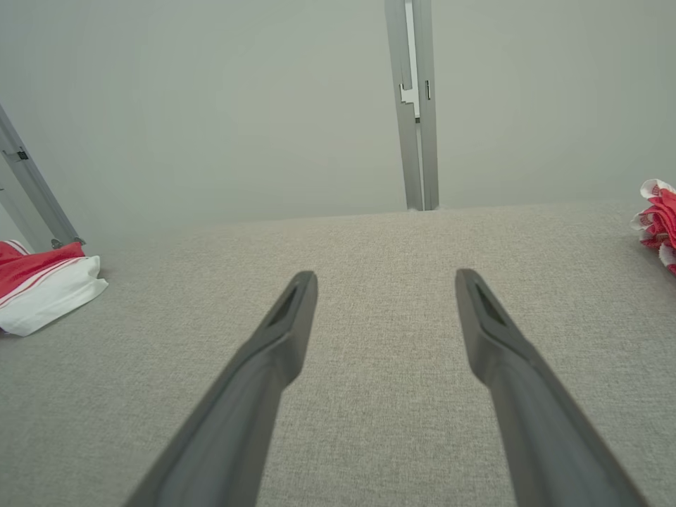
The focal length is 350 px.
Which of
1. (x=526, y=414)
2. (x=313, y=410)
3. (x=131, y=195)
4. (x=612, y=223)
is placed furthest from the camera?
(x=131, y=195)

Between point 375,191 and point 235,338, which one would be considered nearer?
point 235,338

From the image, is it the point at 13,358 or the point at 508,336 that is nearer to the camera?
the point at 508,336

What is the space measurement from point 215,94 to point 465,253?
0.667m

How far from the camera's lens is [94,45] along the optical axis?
0.765 m

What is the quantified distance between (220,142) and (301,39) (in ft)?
0.965

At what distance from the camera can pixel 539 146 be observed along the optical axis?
0.661m

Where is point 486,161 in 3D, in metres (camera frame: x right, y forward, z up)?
(0.314, 0.704, 0.194)

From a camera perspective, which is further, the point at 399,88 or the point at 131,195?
the point at 131,195

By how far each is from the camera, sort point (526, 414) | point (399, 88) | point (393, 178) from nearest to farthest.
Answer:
point (526, 414) → point (399, 88) → point (393, 178)

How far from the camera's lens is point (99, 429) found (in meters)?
0.263

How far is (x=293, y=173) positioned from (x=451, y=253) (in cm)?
54.7

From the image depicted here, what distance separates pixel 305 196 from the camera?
0.843 meters

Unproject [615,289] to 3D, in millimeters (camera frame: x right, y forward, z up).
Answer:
(230, 264, -30)

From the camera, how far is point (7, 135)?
0.904 metres

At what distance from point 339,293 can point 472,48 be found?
55.5 cm

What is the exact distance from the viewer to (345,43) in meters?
0.657

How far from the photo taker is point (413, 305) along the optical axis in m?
0.296

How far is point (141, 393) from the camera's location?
0.281 m

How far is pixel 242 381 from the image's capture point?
7.3cm

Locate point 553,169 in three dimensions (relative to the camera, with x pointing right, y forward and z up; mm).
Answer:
(447, 675, 175)

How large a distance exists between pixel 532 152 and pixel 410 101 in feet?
0.890

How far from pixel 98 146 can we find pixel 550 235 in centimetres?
101.6
